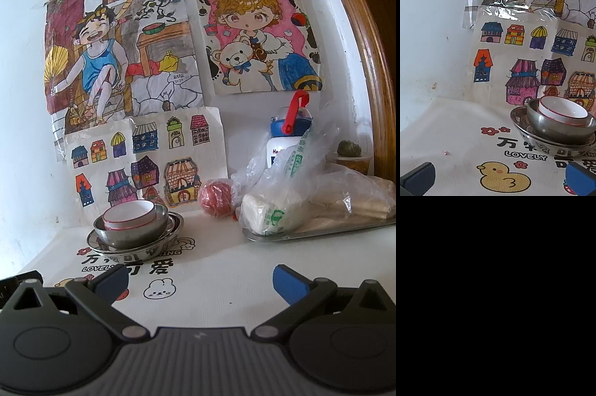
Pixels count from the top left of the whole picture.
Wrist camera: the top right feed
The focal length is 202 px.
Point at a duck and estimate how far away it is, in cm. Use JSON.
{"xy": [505, 177], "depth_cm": 24.9}
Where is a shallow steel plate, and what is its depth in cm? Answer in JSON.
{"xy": [552, 145], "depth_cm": 28.0}
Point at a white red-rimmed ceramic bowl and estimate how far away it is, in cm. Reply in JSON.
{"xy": [563, 111], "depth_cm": 32.3}
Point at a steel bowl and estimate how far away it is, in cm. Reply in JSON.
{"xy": [560, 127], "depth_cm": 29.1}
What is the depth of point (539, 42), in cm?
42.8
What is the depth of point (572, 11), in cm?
39.8
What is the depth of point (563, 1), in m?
0.392
